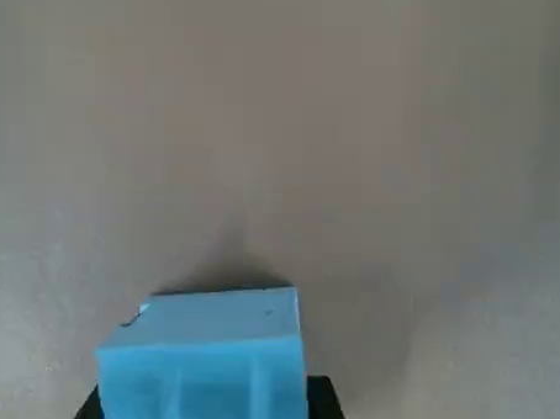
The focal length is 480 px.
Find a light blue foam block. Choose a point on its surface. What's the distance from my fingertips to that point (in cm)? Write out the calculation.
Where the fingertips would meet: pixel (218, 392), depth: about 15.6 cm
Light blue foam block: pixel (202, 380), depth: about 12.7 cm
Ahead = object depth - fingertip depth = 12.7 - 15.6 = -2.9 cm
Right of the fingertips: about -0.3 cm
Down from the fingertips: about -1.3 cm
Distance = sqrt(ahead^2 + right^2 + down^2) = sqrt((-2.9)^2 + (-0.3)^2 + (-1.3)^2) = 3.2 cm
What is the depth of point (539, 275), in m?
0.180
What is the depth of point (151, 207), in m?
0.188
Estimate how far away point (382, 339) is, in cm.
18.6
